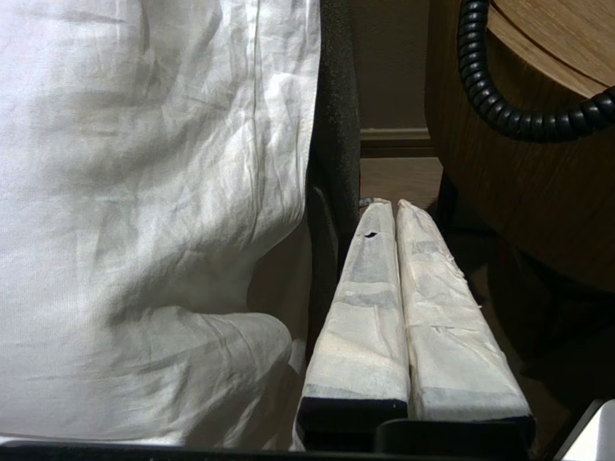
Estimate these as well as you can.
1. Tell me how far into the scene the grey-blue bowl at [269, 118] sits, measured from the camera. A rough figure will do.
Grey-blue bowl not found.
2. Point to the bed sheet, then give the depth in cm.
[112, 211], 17 centimeters
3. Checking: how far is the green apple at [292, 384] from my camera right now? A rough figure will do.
No green apple in view.
